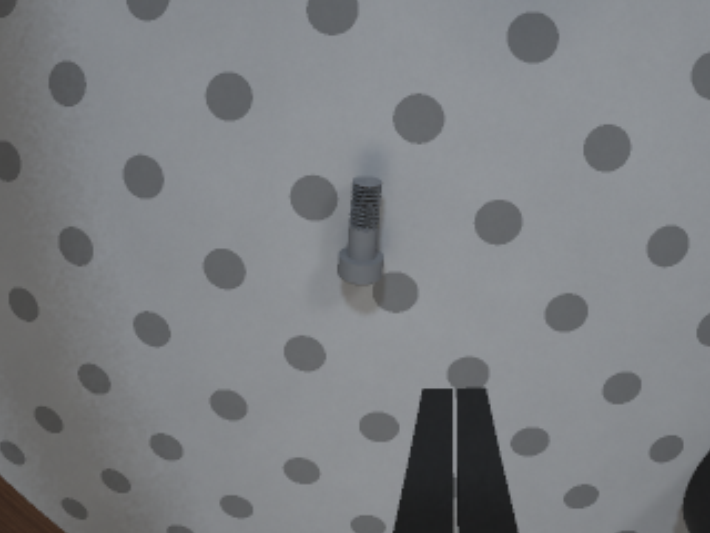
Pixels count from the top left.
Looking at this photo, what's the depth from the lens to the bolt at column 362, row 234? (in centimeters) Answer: Approx. 16.3 centimeters.
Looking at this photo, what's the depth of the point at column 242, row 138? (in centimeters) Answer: Approx. 16.7 centimeters.
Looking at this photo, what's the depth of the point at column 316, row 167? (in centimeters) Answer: Approx. 16.8 centimeters.
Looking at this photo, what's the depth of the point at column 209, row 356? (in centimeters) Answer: Approx. 19.9 centimeters.
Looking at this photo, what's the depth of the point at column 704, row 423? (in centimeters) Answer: Approx. 19.1 centimeters.
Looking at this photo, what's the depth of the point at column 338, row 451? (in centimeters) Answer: Approx. 21.0 centimeters.
